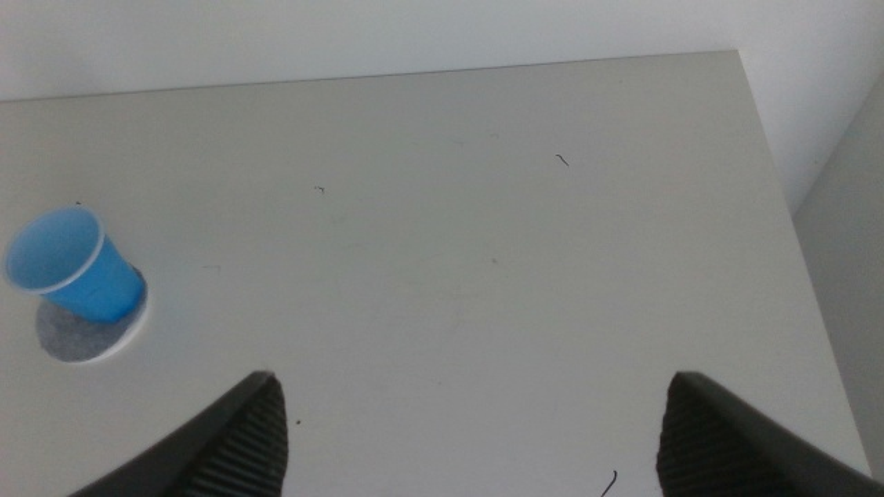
Operator: Along the direction of approach, how far does the cup at (73, 267) lie ahead of the tips? [centimeters] Tell me briefly.
Robot: 30.6 cm from the fingertips.
Operator: Q: lateral offset of the cup at (73, 267) from the end effector's fingertips. [centimeters] Tell me briefly.
Robot: From here, 26.6 cm left.
